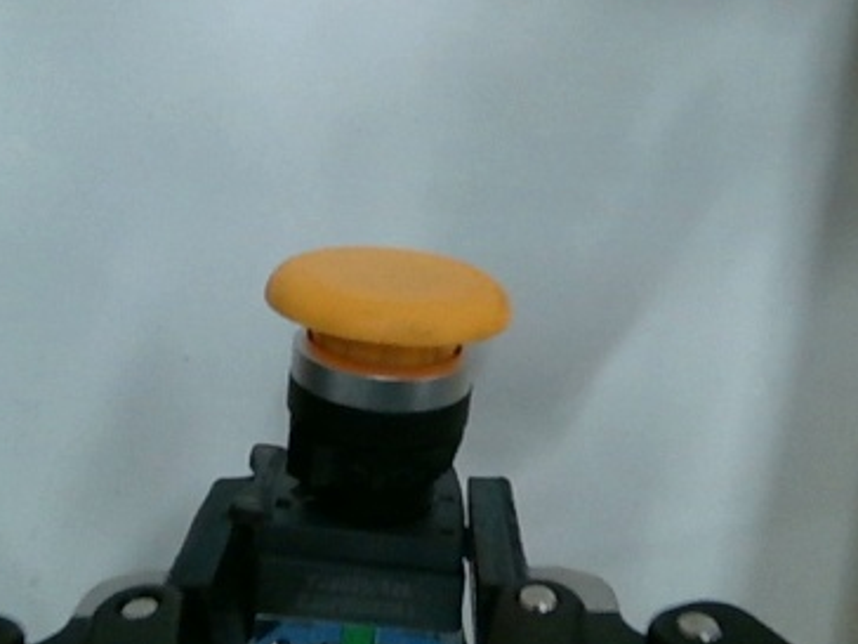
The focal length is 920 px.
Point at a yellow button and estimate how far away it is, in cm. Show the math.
Location: (392, 307)
Edge pixels: (274, 309), (507, 309)
Size in pixels = 507 - 274 = 233 px
True size: about 3.7 cm
Distance = focal length * true size / size in pixels = 920 * 3.7 / 233 = 14.6 cm
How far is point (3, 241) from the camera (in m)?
0.21
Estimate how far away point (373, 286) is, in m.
0.15
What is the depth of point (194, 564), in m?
0.13
